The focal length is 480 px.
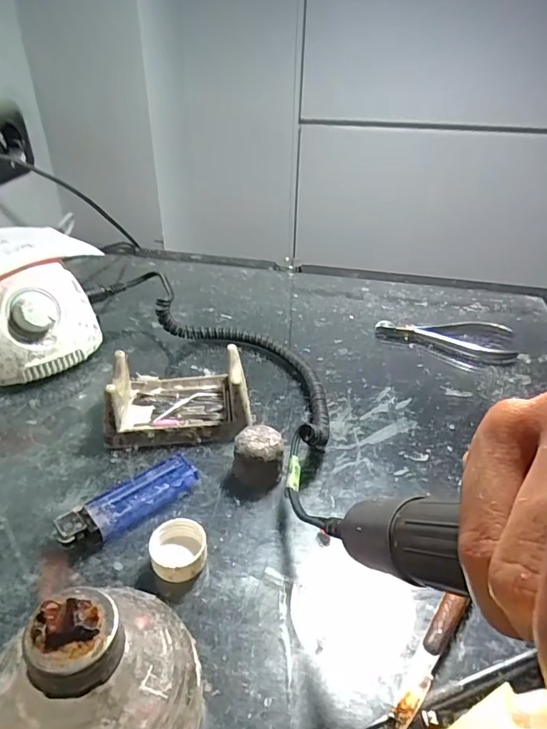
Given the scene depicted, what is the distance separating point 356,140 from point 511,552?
2.390ft

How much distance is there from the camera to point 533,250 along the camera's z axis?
0.848 m

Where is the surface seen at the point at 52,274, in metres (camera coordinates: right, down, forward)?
(-0.178, -0.073, 0.392)

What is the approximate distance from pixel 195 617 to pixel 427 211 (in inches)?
31.52

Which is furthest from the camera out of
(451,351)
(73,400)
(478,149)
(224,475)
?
(478,149)

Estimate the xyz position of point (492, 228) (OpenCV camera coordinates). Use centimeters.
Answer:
(37.9, -23.5, 83.8)

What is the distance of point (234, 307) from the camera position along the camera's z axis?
50.1 cm

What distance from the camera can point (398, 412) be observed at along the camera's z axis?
0.367 m

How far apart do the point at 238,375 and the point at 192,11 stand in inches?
22.03

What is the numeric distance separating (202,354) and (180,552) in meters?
0.198

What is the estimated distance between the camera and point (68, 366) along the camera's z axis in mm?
389

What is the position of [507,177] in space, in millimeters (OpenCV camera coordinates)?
(359, -287, 743)

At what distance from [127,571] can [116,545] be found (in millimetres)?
19

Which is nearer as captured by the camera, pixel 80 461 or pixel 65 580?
pixel 65 580

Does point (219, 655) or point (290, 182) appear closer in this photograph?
point (219, 655)

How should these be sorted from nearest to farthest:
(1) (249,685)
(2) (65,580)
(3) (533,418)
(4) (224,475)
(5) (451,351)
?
(3) (533,418) < (1) (249,685) < (2) (65,580) < (4) (224,475) < (5) (451,351)

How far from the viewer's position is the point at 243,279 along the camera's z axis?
22.03 inches

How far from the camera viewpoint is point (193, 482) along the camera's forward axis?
300mm

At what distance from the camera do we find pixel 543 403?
0.114 meters

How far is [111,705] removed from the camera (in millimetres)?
159

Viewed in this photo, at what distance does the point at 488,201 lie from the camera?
2.621 feet

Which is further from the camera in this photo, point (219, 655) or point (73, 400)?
point (73, 400)
